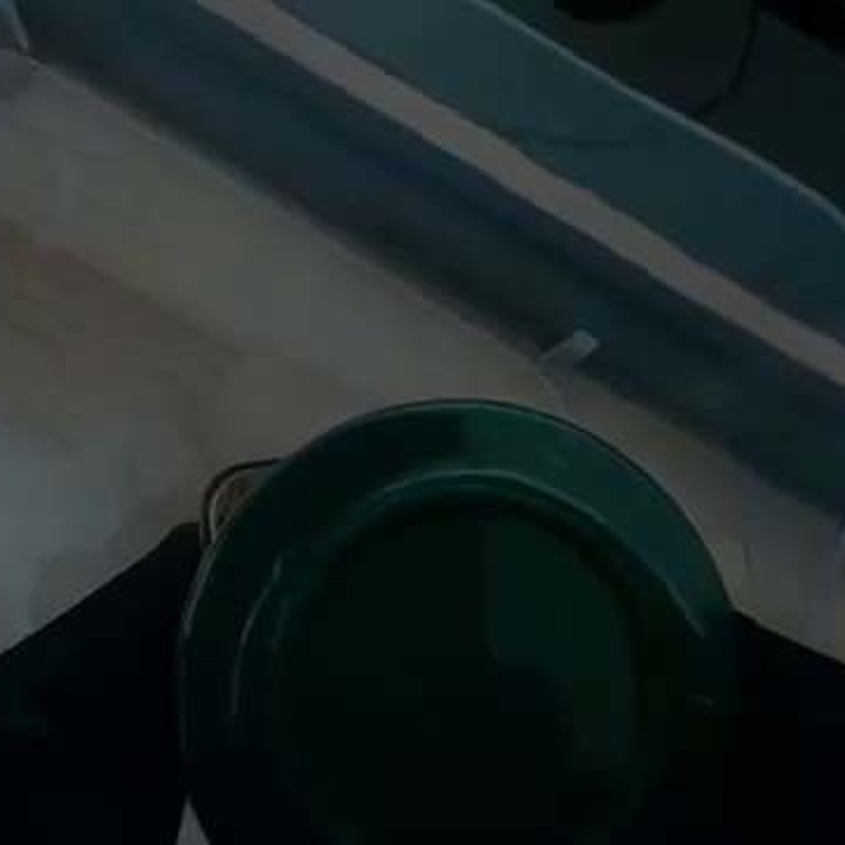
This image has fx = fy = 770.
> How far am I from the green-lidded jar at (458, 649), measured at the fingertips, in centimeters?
approx. 4.3 cm
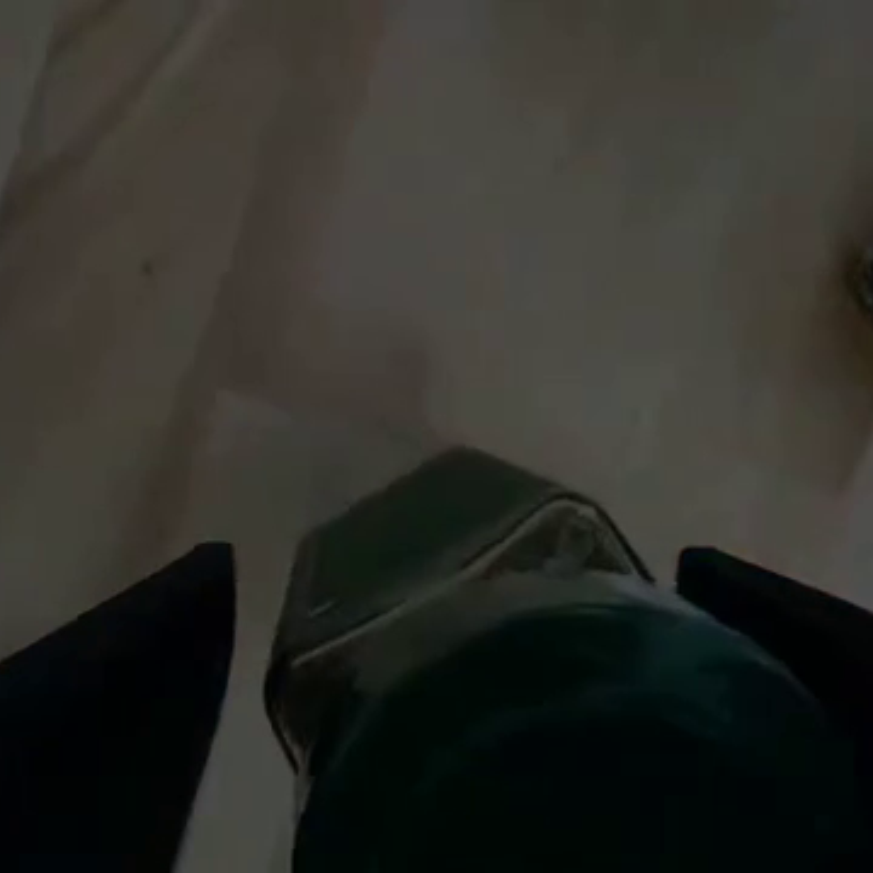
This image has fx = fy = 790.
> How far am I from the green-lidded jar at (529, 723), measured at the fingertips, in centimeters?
approx. 4.6 cm
